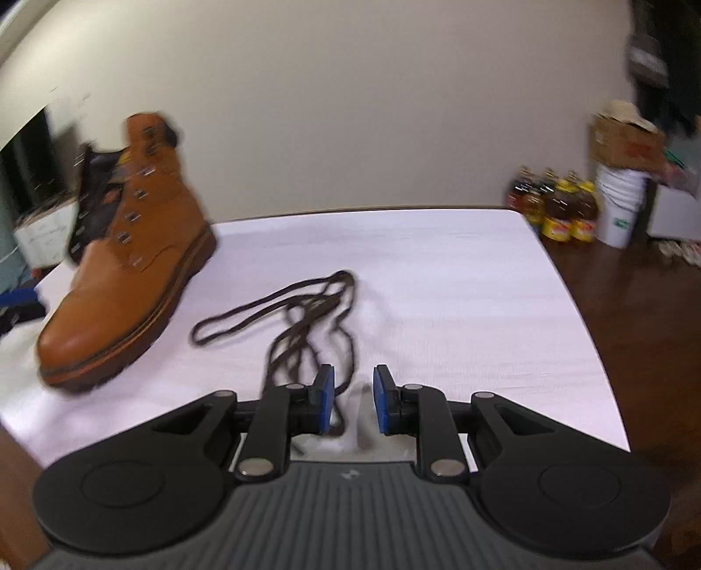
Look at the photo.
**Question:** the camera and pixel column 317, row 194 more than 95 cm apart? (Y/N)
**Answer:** Y

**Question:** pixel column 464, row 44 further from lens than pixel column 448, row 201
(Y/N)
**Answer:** N

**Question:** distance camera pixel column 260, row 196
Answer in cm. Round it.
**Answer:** 179 cm

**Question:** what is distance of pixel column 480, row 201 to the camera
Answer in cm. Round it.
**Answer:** 166 cm

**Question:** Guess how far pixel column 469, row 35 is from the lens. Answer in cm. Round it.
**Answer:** 112 cm

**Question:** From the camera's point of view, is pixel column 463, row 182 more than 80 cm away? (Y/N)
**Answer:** Y

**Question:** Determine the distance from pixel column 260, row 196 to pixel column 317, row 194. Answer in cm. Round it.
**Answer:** 35 cm

